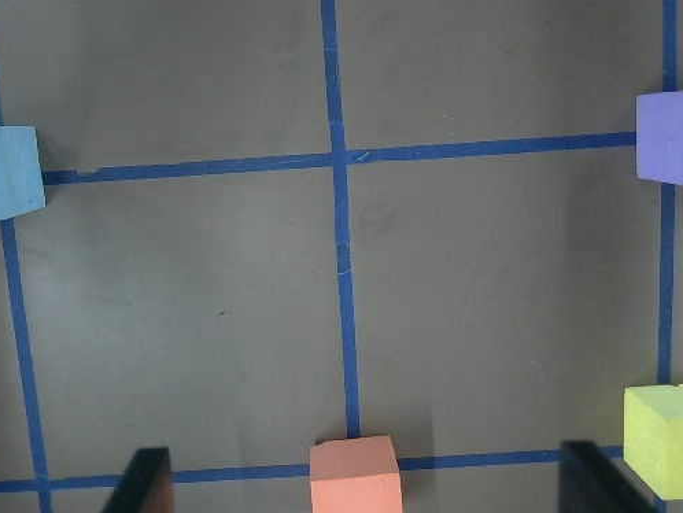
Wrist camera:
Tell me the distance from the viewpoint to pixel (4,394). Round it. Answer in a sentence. Pixel (4,394) sits 48 cm from the camera.
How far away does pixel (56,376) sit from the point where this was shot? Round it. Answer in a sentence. Measured from the camera, pixel (56,376) is 48 cm away.
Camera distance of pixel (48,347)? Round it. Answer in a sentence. Relative to the camera, pixel (48,347) sits at a depth of 47 cm.
